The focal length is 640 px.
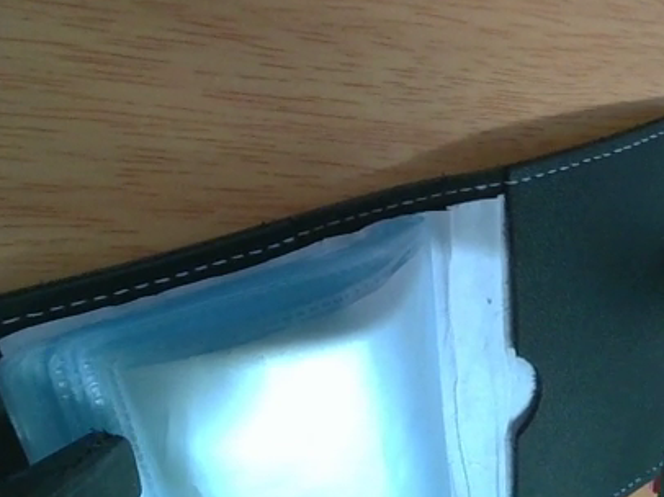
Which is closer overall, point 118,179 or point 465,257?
point 118,179

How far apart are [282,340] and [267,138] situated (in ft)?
0.11

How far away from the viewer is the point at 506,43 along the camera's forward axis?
11.8 centimetres

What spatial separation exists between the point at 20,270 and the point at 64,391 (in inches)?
0.77

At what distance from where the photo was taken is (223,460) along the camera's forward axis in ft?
0.33

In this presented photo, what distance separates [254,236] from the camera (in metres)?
0.10

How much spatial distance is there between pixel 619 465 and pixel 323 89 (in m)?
0.13

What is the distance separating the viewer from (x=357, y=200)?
0.372ft

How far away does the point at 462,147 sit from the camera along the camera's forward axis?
0.12 meters

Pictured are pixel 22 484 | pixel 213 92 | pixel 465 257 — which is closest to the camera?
pixel 22 484

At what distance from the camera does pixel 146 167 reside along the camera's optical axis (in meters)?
0.10

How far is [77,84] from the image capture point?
0.09 metres

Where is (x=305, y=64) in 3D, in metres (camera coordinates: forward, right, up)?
(0.104, -0.004, 0.030)

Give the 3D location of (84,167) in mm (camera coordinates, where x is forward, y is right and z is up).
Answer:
(97, -36, 12)

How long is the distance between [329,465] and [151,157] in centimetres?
5.8

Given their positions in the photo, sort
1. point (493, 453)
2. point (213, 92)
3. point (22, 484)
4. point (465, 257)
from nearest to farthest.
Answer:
point (22, 484) → point (213, 92) → point (465, 257) → point (493, 453)

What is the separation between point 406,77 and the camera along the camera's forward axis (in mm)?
112

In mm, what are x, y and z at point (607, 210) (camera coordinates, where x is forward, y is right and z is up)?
(132, 59, 8)

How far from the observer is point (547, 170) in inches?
4.76

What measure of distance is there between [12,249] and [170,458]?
0.04 m

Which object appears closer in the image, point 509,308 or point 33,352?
point 33,352

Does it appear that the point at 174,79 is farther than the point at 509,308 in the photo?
No
